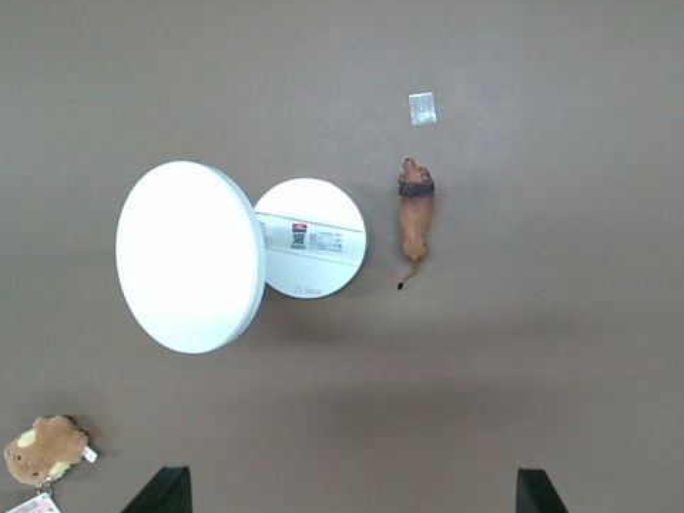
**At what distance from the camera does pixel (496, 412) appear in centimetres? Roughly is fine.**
57

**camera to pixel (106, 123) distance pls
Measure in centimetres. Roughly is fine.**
59

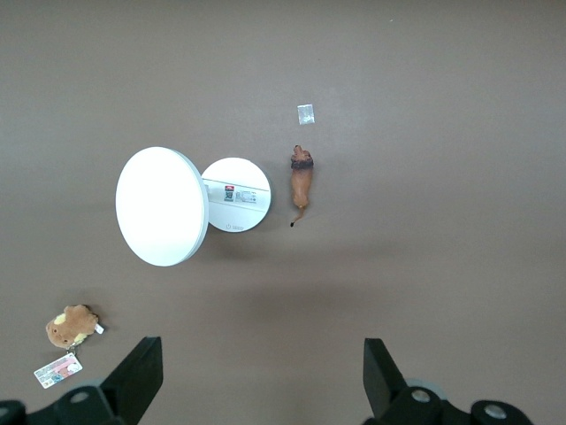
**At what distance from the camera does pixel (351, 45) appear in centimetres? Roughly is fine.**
53

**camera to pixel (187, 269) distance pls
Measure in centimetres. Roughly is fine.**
59

